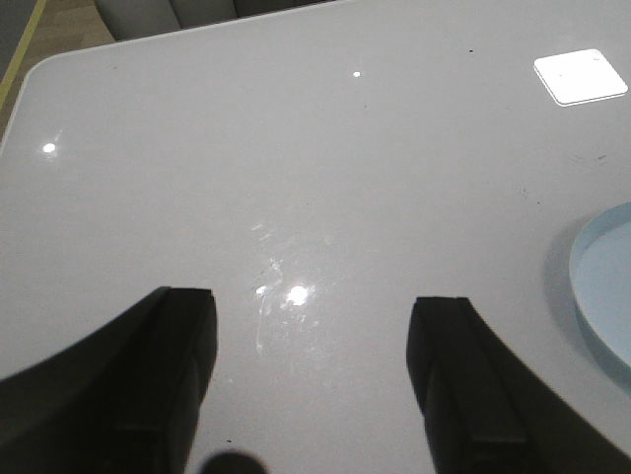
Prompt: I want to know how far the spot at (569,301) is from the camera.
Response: 16.3 inches.

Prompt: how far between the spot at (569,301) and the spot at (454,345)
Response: 14.7 inches.

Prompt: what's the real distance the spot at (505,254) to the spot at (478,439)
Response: 15.9 inches.

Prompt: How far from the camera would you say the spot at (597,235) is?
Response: 17.4 inches.

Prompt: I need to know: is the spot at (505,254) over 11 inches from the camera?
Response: Yes.

